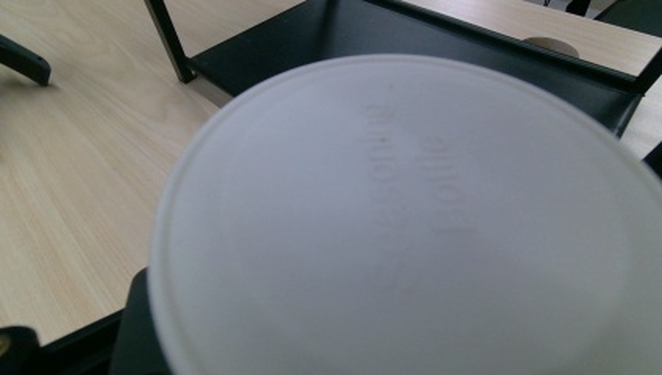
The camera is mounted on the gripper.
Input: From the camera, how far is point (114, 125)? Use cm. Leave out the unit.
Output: 25.0
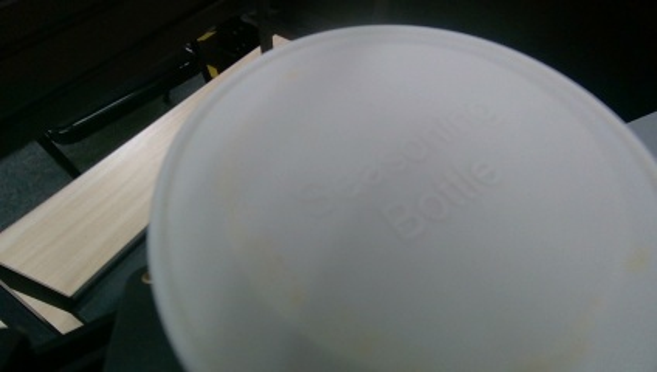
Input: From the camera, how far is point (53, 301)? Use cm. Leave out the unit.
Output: 29.6
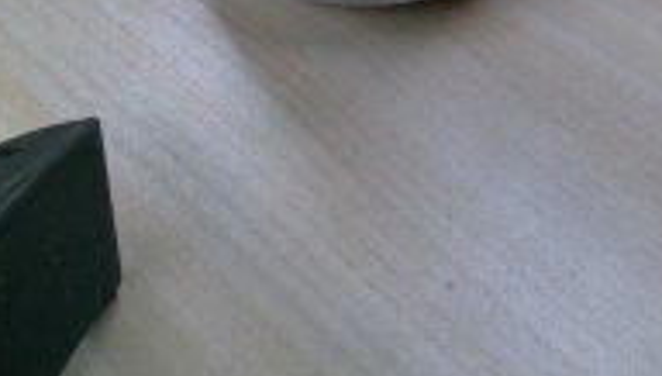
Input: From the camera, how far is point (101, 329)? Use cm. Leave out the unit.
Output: 11.4
